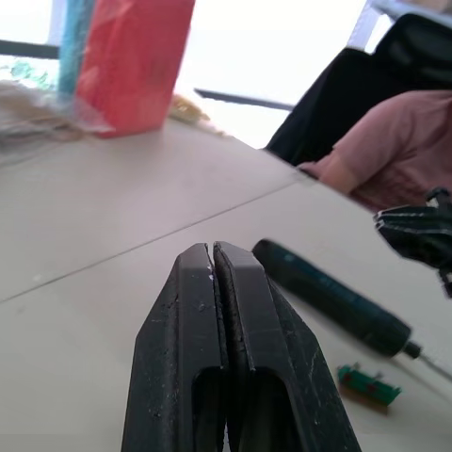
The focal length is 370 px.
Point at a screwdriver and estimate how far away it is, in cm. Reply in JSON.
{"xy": [376, 327], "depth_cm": 34.5}
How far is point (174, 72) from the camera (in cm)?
58.7
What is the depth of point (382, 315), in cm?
34.7
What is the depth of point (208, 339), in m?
0.062
